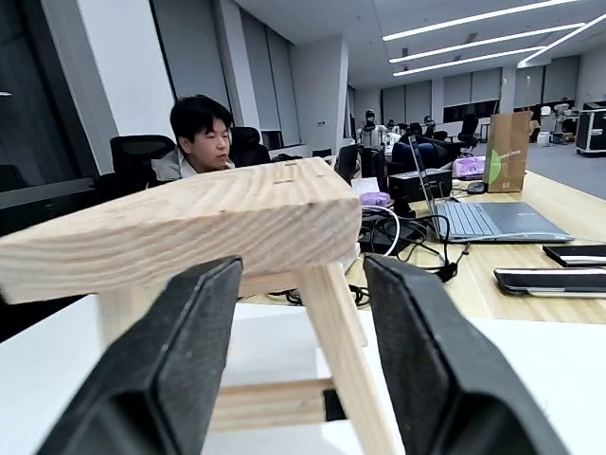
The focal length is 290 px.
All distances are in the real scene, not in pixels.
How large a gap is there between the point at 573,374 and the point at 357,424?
28.1cm

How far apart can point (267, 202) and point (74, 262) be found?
0.280 feet

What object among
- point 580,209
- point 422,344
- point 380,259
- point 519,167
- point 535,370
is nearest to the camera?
point 422,344

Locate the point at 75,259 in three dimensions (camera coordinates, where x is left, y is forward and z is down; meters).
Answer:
(0.096, 0.121, 0.006)

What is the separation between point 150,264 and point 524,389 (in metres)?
0.125

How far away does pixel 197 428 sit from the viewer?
0.067m

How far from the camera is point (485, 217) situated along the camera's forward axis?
0.771 metres

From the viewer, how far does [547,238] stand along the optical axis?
603 mm

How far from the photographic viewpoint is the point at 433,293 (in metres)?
0.067

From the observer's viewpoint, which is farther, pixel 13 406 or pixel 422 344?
pixel 13 406

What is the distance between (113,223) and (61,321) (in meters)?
0.569

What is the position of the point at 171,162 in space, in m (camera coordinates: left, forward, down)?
(0.490, 1.080, -0.306)

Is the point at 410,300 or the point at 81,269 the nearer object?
the point at 410,300

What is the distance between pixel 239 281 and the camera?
0.111m

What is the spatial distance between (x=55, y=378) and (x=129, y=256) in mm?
410

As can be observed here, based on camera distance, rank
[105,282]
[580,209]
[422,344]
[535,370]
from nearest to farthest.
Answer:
[422,344] < [105,282] < [535,370] < [580,209]

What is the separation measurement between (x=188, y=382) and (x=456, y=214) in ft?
2.927

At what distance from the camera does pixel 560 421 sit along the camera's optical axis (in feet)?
0.802

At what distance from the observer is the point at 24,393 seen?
1.191ft

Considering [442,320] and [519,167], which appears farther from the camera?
[519,167]

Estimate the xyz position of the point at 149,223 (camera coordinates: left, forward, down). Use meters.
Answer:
(0.061, 0.115, -0.008)

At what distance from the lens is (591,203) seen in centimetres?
80.1

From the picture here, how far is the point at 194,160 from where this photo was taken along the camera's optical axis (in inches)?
43.21
